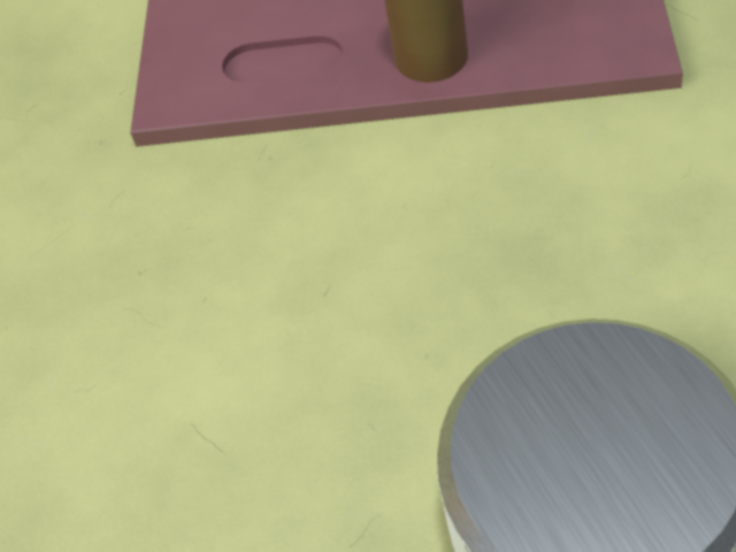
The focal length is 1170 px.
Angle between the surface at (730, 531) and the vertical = 45 deg
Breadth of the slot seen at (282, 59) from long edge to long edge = 2 centimeters
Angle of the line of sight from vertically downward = 38 deg
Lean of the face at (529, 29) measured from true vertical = 90 deg
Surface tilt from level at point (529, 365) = 0 deg
